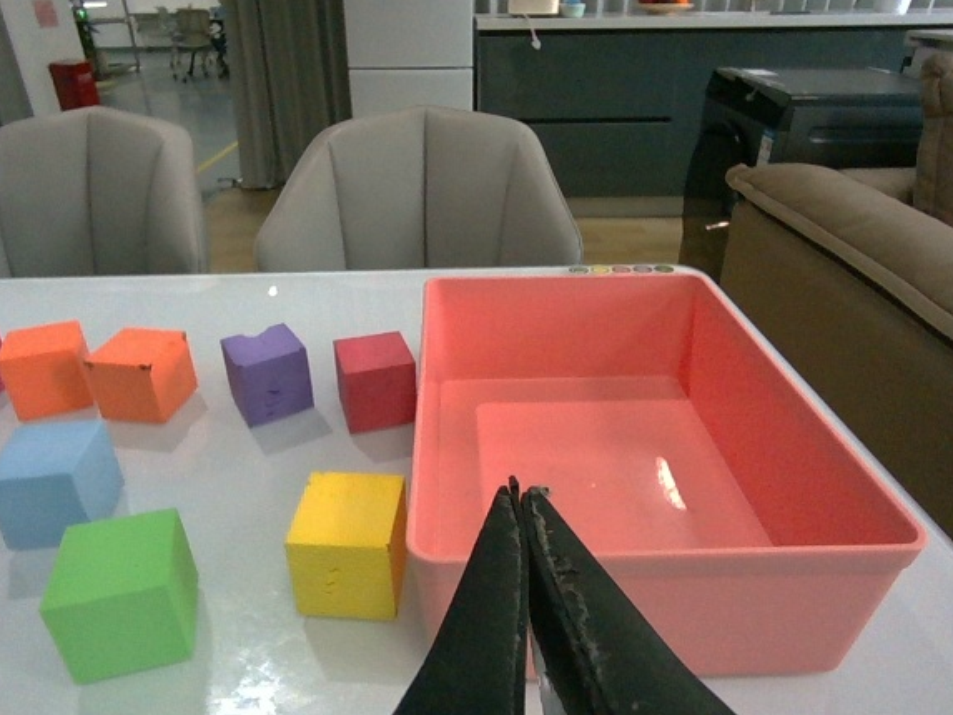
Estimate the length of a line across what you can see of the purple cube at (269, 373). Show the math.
Physical span ≈ 7.3 cm
Endpoints: (259, 334), (280, 416)
Span in the image = √((280 - 259)² + (416 - 334)²) = 85 px
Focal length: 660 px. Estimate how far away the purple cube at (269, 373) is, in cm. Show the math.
Depth = focal length × physical span / span in the image = 660 × 7.3 / 85 = 56.7 cm
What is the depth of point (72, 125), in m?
1.05
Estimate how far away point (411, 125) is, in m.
1.02
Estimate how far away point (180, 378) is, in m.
0.59
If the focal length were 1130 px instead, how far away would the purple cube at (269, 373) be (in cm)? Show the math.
Depth = focal length × physical span / span in the image = 1130 × 7.3 / 85 = 97.0 cm
